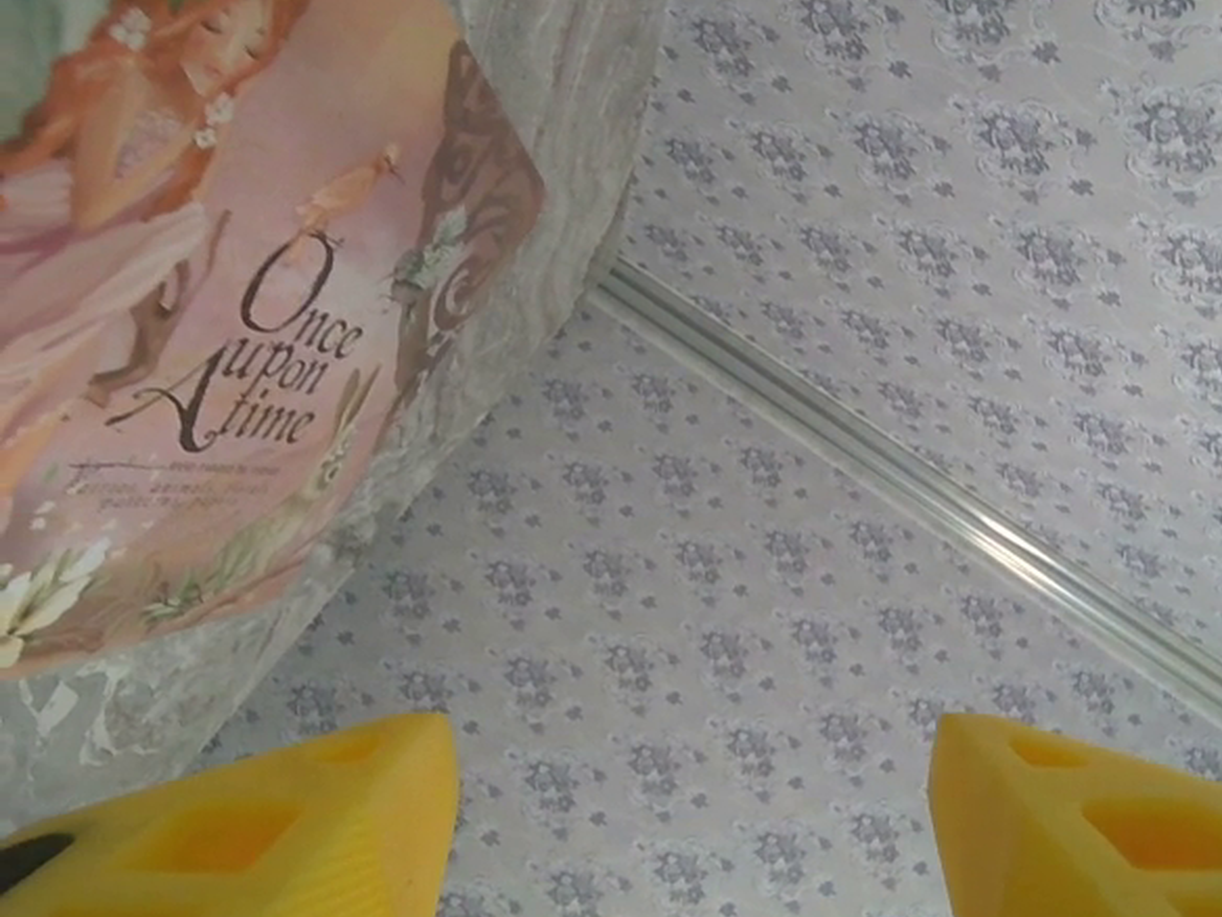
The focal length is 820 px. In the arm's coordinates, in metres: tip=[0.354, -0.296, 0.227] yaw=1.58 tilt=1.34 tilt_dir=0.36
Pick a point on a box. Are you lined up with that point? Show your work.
Box: pixel (191, 300)
Where the gripper would land, going straight down: left of the image
Gap right in the image ≈ -0.005 m, ignoring height (the point only appears right of the landing spot because of the viewpoint)
Gap up in the image ≈ -0.069 m
Image right, in the arm's axes = (cos(yaw), sin(yaw)) = (cos(1.58), sin(1.58)) = (-0.009, 1.000)
Image up, in the arm's axes = (-sin(yaw), cos(yaw)) = (-1.000, -0.009)
Move = gap right * image right + gap up * image up = -0.005 * (-0.009, 1.000) + (-0.069) * (-1.000, -0.009) = (0.069, -0.004) m
New position = tip + move = (0.354, -0.296) + (0.069, -0.004) = (0.423, -0.300) m
Distance to move = sqrt(0.069^2 + (-0.004)^2) = 0.069 m
Lined up (within 0.02 m)? 0.069 >= 0.02, so no
